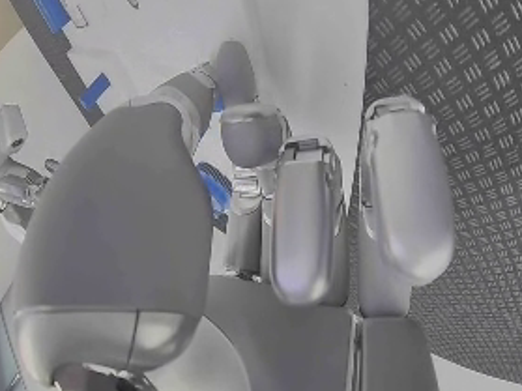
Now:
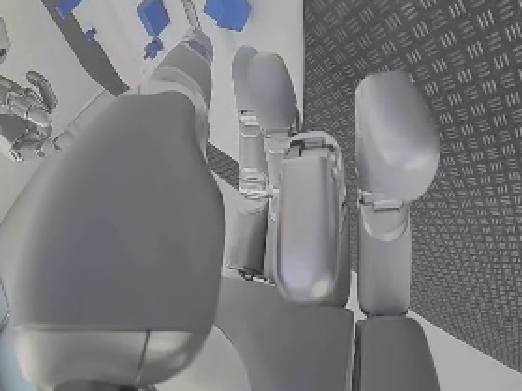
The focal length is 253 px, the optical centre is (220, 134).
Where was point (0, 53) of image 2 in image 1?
[18, 142]
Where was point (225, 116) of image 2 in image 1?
hidden
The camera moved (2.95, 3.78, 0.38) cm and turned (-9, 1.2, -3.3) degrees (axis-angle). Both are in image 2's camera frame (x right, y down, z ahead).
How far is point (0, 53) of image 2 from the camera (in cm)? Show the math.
Match in image 1: (18, 142)
Lens distortion: too large to triangulate
Estimated depth: about 27.2 cm
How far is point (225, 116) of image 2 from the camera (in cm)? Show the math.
Match in image 1: hidden, so can't triangulate
Estimated depth: about 26.4 cm
